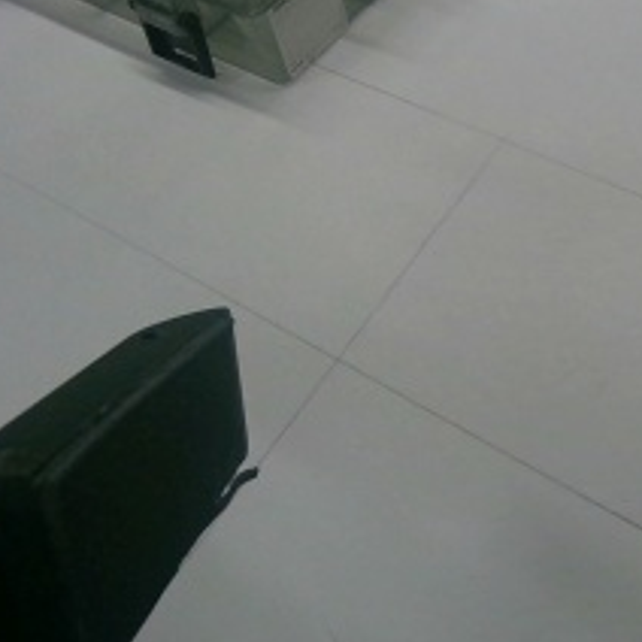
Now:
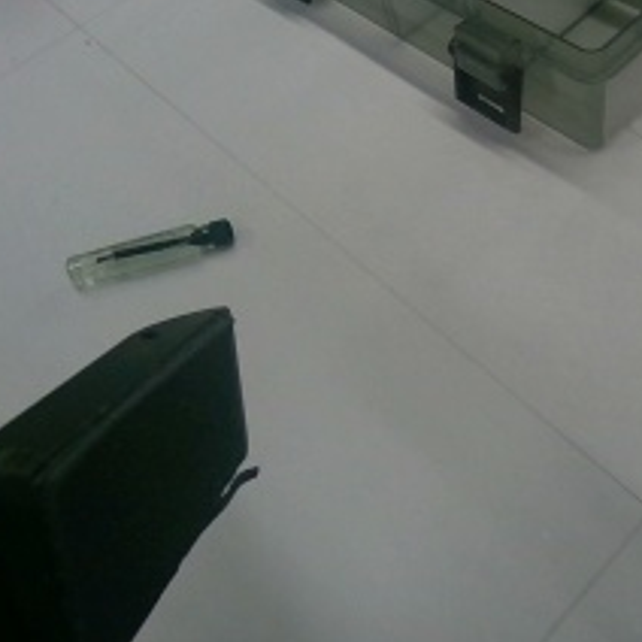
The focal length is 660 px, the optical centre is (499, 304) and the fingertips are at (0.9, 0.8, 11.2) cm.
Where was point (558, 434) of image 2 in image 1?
[256, 316]
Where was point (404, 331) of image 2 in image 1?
[112, 257]
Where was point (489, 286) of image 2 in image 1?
[191, 208]
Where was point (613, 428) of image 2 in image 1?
[303, 302]
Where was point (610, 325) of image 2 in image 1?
[299, 222]
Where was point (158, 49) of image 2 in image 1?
out of view
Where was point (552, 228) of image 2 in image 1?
[249, 153]
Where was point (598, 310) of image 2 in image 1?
[289, 212]
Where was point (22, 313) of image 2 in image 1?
out of view
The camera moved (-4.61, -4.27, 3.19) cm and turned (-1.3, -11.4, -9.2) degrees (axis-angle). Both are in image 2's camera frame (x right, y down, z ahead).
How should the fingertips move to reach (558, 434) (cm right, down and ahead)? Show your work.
Match in image 1: (256, 316)
Lens distortion: small
Corrected for the turn = (256, 316) rotated by (1.3, 11.4, 9.2) degrees = (398, 274)
Shift in x = 398 - 558 = -160 px
Pixels from centre = 398 - 499 = -101 px
Depth = (focal length · move right - pixels from centre · move ahead) / shift = (660 · (-4.61) - (-101) · 3.19) / (-160) = (-3042.6 - (-322.19)) / (-160) = -2720.41 / (-160) = 17.0 cm
Right of the camera = (x - centre x) · depth / focal length = (558 - 499) · 17.0 / 660 = 1.5 cm
Down from the camera = (y - centre y) · depth / focal length = (434 - 304) · 17.0 / 660 = 3.3 cm
Offset = (right, down, depth) - fingertips = (1.5, 3.3, 17.0) - (0.9, 0.8, 11.2) = (0.6, 2.5, 5.8) cm
If I closed now, would that point be between the fingertips? no
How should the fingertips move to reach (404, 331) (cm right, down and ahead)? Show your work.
Match in image 1: (112, 257)
Lens distortion: small
Corrected for the turn = (112, 257) rotated by (1.3, 11.4, 9.2) degrees = (283, 200)
Shift in y = 200 - 331 = -131 px
Pixels from centre = 200 - 304 = -104 px
Depth = (focal length · move down - pixels from centre · move ahead) / shift = (660 · (-4.27) - (-104) · 3.19) / (-131) = (-2818.2 - (-331.76)) / (-131) = -2486.44 / (-131) = 19.0 cm
Right of the camera = (x - centre x) · depth / focal length = (404 - 499) · 19.0 / 660 = -2.7 cm
Down from the camera = (y - centre y) · depth / focal length = (331 - 304) · 19.0 / 660 = 0.8 cm
Offset = (right, down, depth) - fingertips = (-2.7, 0.8, 19.0) - (0.9, 0.8, 11.2) = (-3.6, 0.0, 7.8) cm
If I closed now, would that point be between the fingertips? no
